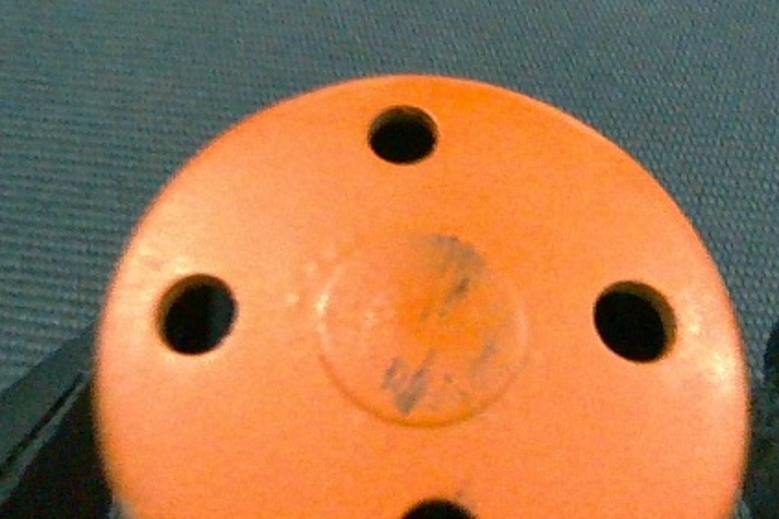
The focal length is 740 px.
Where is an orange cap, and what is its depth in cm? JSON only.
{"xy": [425, 331], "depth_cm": 6.4}
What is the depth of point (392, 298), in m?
0.065
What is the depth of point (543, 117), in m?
0.073
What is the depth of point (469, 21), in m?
0.176
